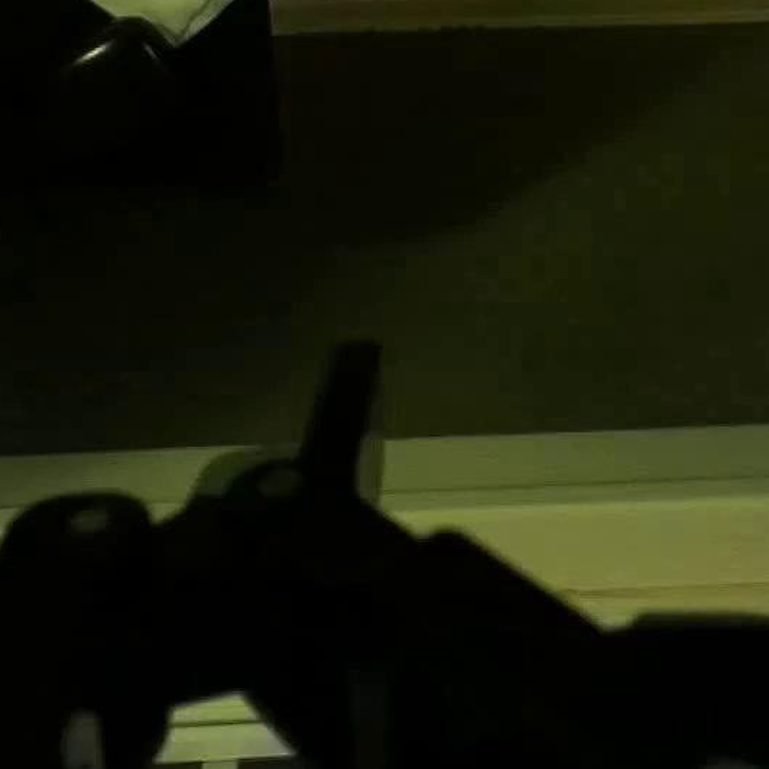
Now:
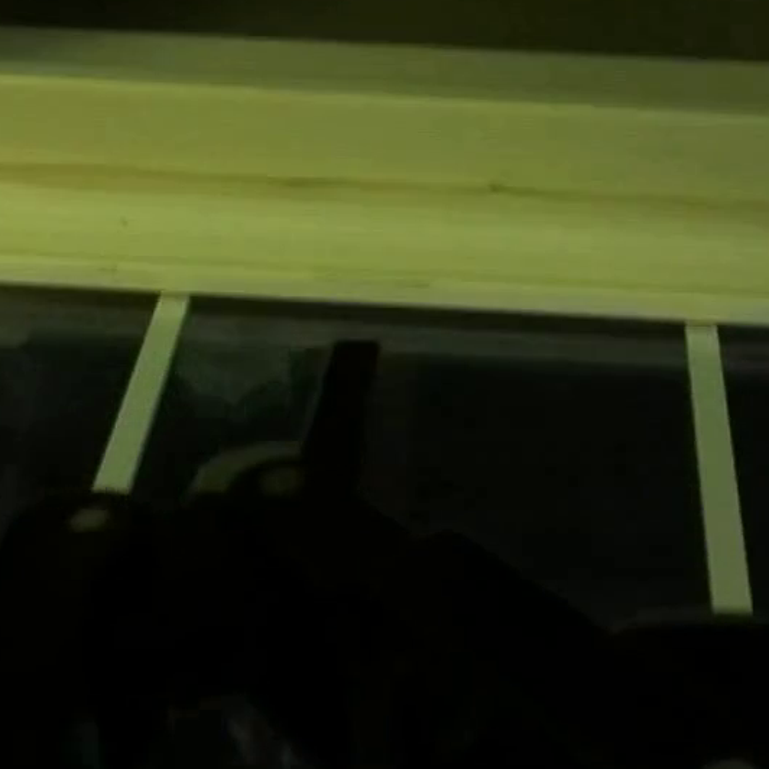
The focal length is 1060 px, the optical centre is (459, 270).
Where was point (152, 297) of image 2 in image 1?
[194, 768]
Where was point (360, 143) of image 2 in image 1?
hidden
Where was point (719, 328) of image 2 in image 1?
out of view
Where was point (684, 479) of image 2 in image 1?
out of view
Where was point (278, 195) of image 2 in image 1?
hidden
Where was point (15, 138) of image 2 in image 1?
hidden
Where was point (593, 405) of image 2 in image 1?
out of view
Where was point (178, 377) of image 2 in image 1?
out of view
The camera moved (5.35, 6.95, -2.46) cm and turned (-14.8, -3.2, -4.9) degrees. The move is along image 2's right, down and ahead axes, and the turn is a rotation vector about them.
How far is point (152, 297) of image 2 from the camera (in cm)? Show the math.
Same point in image 1: (194, 768)
Lens distortion: small
Without the rotation = (194, 768) rotated by (14.8, 3.2, 4.9) degrees = (248, 441)
Shift in y = 441 - 297 = 144 px
Pixels from centre = 441 - 270 = 171 px
Depth = (focal length * move down - pixels from centre * move ahead) / shift = (1060 * 6.95 - 171 * (-2.46)) / 144 = (7367 - (-420.66)) / 144 = 7787.66 / 144 = 54.1 cm
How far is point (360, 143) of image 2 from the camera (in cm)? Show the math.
Same point in image 1: hidden, so can't triangulate
Estimated depth: about 53.9 cm
